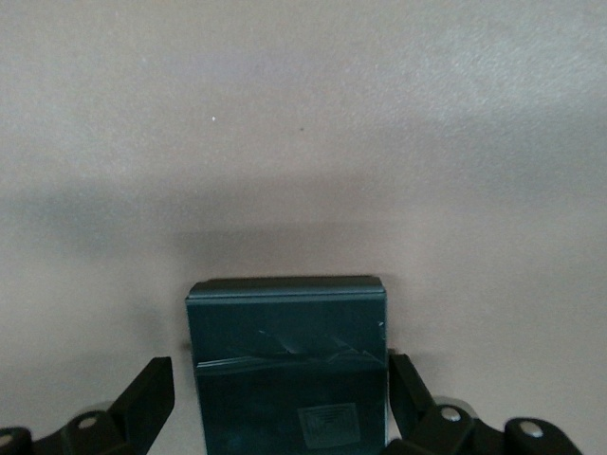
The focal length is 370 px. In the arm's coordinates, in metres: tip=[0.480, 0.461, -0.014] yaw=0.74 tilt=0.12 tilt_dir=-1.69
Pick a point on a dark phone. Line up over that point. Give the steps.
Dark phone: at (289, 365)
Spot straight below the gripper: (281, 362)
Offset right in the image: about 0.008 m
Offset up in the image: about 0.017 m
Image right, in the arm's axes = (cos(yaw), sin(yaw)) = (cos(0.74), sin(0.74)) = (0.738, 0.674)
Image up, in the arm's axes = (-sin(yaw), cos(yaw)) = (-0.674, 0.738)
Move = offset right * image right + offset up * image up = 0.008 * (0.738, 0.674) + 0.017 * (-0.674, 0.738) = (-0.006, 0.018) m
New position = tip + move = (0.480, 0.461) + (-0.006, 0.018) = (0.474, 0.479) m
Distance to move = sqrt((-0.006)^2 + 0.018^2) = 0.019 m
Lined up before moving (within 0.02 m)? 0.019 < 0.02, so yes
